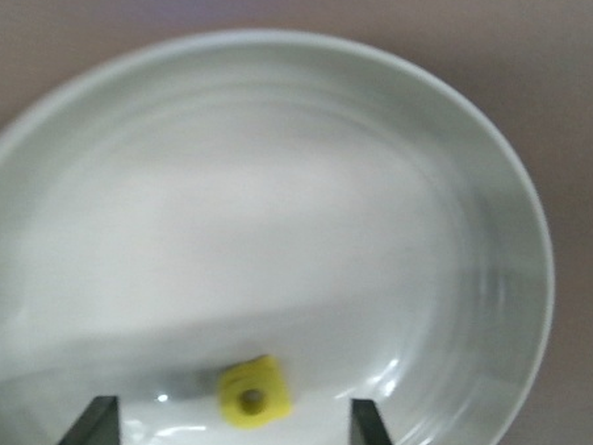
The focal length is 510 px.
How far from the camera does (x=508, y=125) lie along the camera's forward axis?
0.573ft

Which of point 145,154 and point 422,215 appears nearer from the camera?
point 145,154

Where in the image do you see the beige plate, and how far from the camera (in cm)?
(19,181), 13.3 cm

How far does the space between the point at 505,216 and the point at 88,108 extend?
12.8 centimetres

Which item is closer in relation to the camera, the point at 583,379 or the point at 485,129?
the point at 485,129

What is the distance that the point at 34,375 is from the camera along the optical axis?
161mm

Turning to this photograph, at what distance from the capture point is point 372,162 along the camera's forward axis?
161 mm

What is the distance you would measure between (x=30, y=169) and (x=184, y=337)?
0.074m

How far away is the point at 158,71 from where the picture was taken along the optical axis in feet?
0.423

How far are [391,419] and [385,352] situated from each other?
1.21 inches

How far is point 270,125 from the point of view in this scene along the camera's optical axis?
0.151 metres

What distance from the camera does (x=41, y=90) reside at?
0.464 ft

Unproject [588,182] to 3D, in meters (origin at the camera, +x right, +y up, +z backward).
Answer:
(0.106, 0.014, -0.189)

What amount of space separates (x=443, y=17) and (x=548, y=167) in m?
0.066

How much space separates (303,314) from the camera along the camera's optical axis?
178 millimetres

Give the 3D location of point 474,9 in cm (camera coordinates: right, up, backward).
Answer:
(5.4, 6.5, -15.9)

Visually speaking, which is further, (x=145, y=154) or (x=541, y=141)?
(x=541, y=141)

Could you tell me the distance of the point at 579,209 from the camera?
0.630 ft
